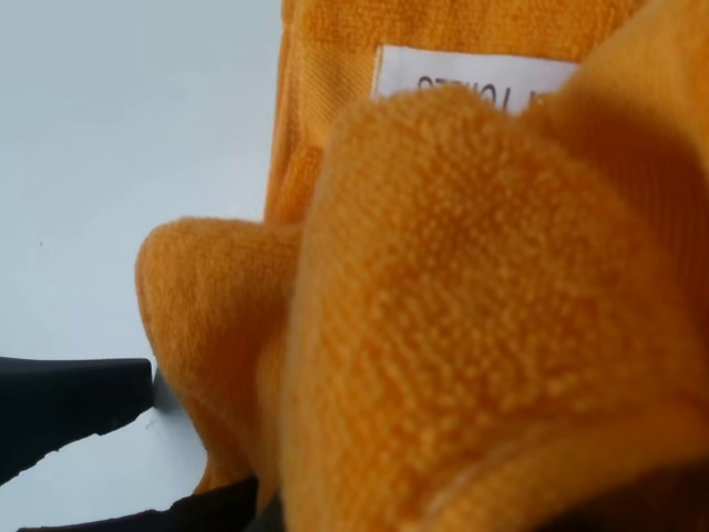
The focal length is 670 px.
depth from camera for the surface at column 127, row 247
A) 0.505 m
B) 0.252 m
B)

Could you estimate how far the surface at column 95, row 353 is from the camera?
A) 0.172 m
B) 0.275 m
B)

Depth reading at the surface at column 88, row 119?
A) 0.379 m
B) 0.132 m
C) 0.188 m
D) 0.267 m
D)

Can you tell if the surface at column 105, row 317 is more than 0.2 m away from the camera?
A) Yes
B) No
A)

Give the depth of the surface at column 120, row 90 relative to the camera.
A) 1.003 m
B) 0.249 m
C) 0.500 m
D) 2.012 m
B)

Let me know the depth of the surface at column 163, row 182.
A) 0.496 m
B) 1.056 m
C) 0.233 m
D) 0.110 m
C)

How far is the surface at column 95, row 353 located from the surface at column 120, row 90?
A) 0.026 m
B) 0.105 m
C) 0.013 m
D) 0.052 m
B)

Compute the depth of the surface at column 221, row 67 in camera coordinates.
A) 0.210 m
B) 0.318 m
A)

